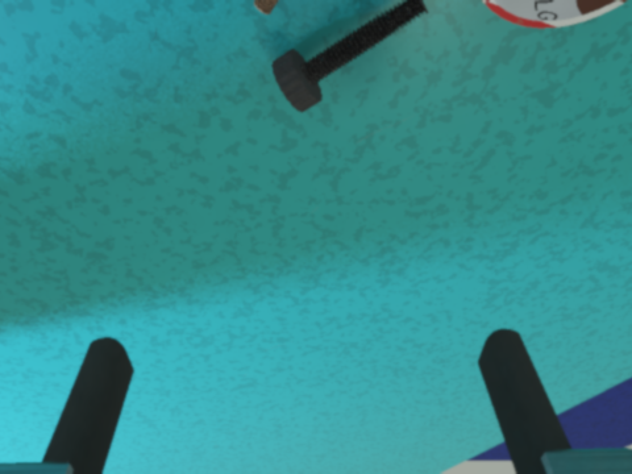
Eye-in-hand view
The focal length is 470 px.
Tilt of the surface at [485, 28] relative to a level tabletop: 0°
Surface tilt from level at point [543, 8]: 73°
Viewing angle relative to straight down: 52°
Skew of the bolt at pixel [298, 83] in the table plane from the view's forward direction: 61°
